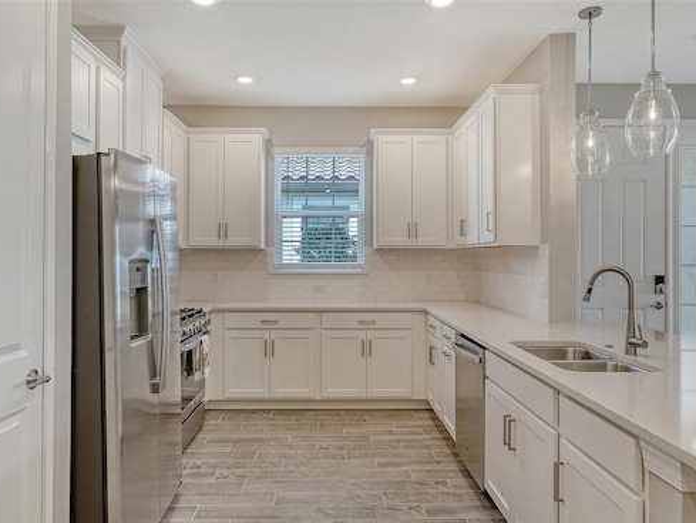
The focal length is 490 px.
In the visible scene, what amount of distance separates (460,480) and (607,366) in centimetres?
124

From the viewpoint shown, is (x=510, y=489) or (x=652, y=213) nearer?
(x=510, y=489)

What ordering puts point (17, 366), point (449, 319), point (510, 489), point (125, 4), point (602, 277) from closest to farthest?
point (17, 366)
point (510, 489)
point (125, 4)
point (449, 319)
point (602, 277)

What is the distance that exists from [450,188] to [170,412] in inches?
122

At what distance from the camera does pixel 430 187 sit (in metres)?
4.56

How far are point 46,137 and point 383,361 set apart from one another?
3234 millimetres

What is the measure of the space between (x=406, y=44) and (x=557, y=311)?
205 cm

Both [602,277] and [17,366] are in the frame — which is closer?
[17,366]

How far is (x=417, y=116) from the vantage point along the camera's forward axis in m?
4.84

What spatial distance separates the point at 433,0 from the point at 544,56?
3.24 ft

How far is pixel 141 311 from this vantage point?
230cm

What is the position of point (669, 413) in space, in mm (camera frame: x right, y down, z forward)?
(916, 434, 1406)

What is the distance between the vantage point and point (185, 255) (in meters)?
4.82

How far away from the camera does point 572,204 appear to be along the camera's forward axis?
10.5 ft

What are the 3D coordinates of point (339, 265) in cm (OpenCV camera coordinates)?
(-9, 4, 495)

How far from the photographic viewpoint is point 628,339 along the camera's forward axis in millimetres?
2264

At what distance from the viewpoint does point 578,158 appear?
2736 millimetres

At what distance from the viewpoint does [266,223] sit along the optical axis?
190 inches

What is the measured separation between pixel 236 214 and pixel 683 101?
4.03 metres

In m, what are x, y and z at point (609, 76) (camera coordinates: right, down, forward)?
(2.12, -1.50, 4.00)

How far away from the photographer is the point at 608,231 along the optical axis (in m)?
4.14

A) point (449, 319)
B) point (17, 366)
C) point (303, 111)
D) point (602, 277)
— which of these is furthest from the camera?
point (303, 111)

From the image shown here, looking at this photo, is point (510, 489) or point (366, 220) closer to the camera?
point (510, 489)
